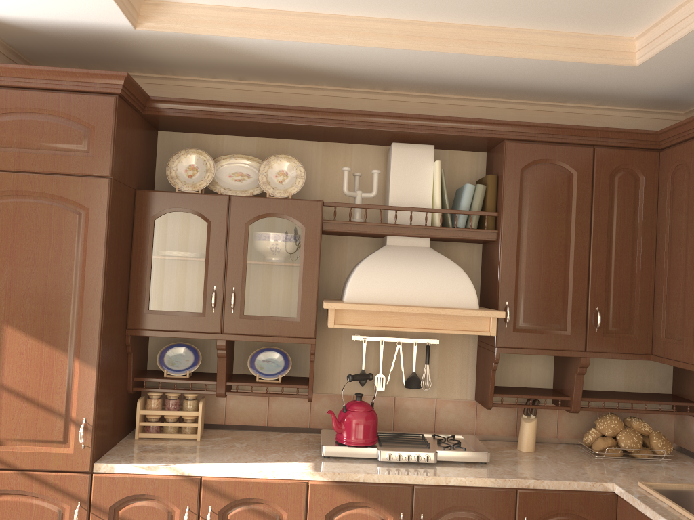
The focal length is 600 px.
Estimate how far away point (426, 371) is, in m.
2.867
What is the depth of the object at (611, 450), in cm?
276.3
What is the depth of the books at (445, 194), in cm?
283.4
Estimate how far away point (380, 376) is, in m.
2.881
